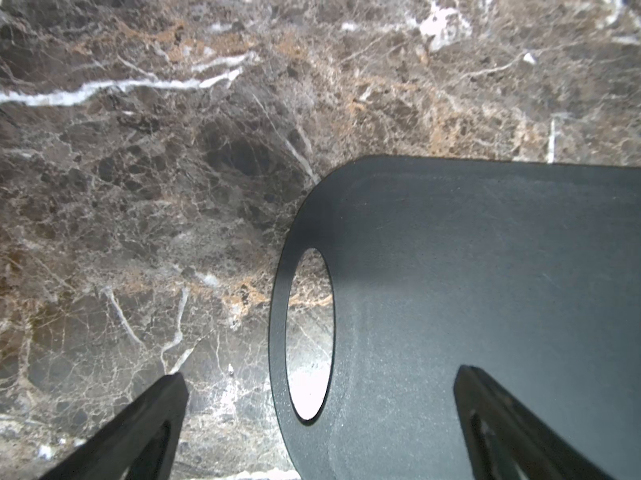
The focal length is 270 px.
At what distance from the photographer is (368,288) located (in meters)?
0.17

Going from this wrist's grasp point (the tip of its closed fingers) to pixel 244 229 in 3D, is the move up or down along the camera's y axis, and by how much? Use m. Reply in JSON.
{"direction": "up", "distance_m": 0.054}

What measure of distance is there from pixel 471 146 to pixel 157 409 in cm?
20.3

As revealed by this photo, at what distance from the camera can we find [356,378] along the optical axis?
0.564 feet

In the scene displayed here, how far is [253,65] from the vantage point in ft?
0.53

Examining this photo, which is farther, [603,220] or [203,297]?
[603,220]

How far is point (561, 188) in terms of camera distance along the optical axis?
0.593 ft

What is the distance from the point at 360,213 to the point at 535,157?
0.12 m

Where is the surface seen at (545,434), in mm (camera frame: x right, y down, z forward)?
(53, 43, 67)

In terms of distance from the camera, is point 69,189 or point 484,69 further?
point 484,69

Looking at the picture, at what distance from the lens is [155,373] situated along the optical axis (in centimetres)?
16.2

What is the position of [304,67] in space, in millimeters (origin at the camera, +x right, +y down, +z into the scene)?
(-10, -101, 166)

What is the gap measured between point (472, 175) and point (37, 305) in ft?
0.91

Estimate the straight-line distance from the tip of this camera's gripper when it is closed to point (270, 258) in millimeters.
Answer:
84

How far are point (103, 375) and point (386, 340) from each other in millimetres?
172

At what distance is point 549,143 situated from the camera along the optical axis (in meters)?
0.18

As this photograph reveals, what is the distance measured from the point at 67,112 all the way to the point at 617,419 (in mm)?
392

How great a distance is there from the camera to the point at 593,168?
18.2 centimetres

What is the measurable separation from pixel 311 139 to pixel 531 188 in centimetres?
14.6

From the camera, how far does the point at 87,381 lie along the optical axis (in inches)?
6.24

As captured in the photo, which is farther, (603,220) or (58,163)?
(603,220)

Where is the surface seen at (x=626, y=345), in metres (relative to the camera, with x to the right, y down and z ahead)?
(0.202, 0.065, 0.187)

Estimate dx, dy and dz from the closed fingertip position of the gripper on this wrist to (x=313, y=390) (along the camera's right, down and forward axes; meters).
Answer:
(-0.002, 0.040, 0.074)

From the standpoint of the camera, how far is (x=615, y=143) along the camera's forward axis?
0.606 ft

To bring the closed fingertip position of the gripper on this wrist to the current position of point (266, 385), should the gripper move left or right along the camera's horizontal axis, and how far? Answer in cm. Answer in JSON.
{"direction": "left", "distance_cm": 3.1}
